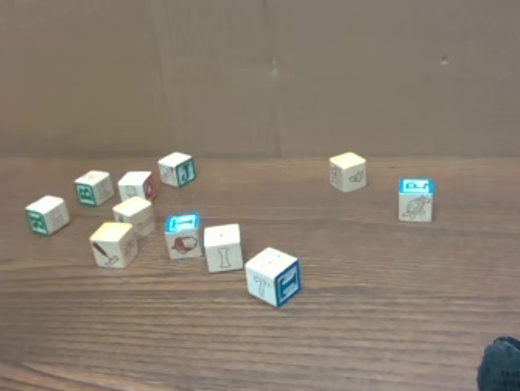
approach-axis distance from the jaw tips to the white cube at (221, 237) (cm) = 30.4
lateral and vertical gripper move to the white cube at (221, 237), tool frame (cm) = 1.8 left, then 15.9 down
